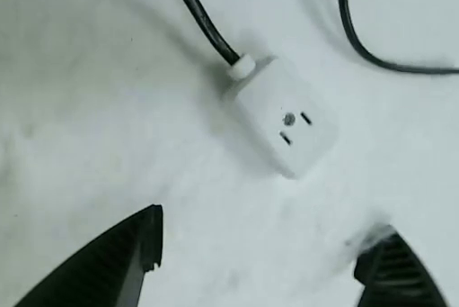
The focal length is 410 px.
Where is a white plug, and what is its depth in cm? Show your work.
Pixel: (276, 106)
Endpoints: (238, 62), (320, 158)
Span in pixels = √((320 − 238)² + (158 − 62)²) = 126 px
Actual span ≈ 5.4 cm
Distance from the camera = focal length × actual span ÷ span in pixels = 410 × 5.4 ÷ 126 = 17.6 cm
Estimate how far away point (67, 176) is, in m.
0.182
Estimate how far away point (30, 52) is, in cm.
17.2
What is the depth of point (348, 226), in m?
0.207
